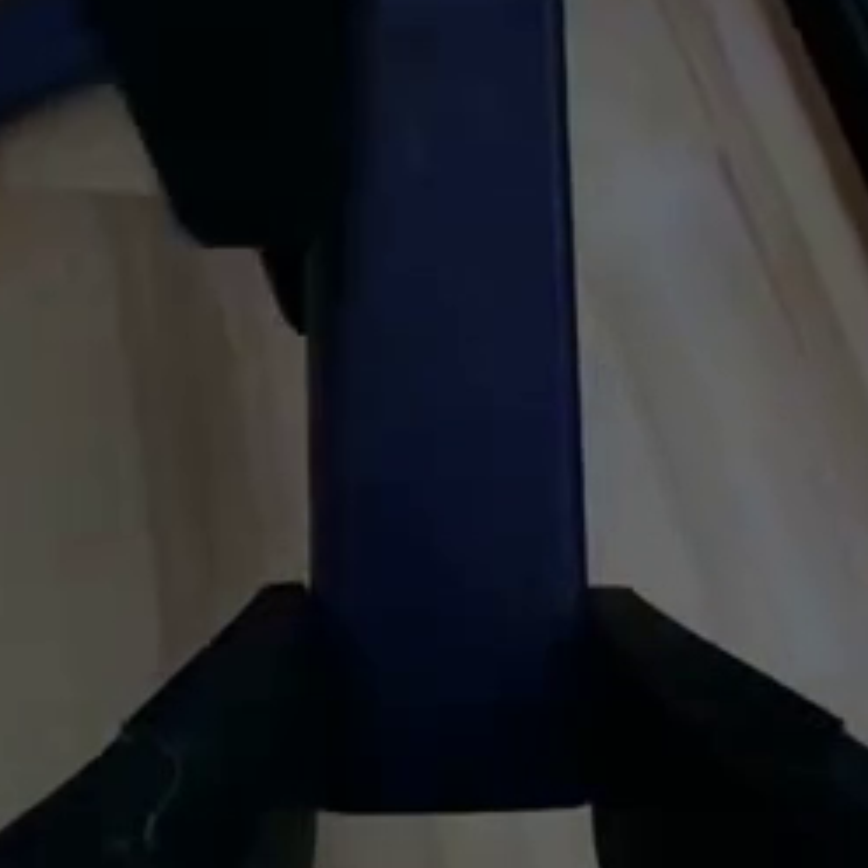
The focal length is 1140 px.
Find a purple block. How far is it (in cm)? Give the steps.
Location: (439, 684)
Endpoints: (313, 395), (575, 395)
Size in the image = 575 - 313 = 262 px
Actual size ~ 2.3 cm
Distance = focal length * actual size / size in the image = 1140 * 2.3 / 262 = 10.0 cm
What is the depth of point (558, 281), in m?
0.101
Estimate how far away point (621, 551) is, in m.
0.281
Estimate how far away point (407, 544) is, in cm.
9.7
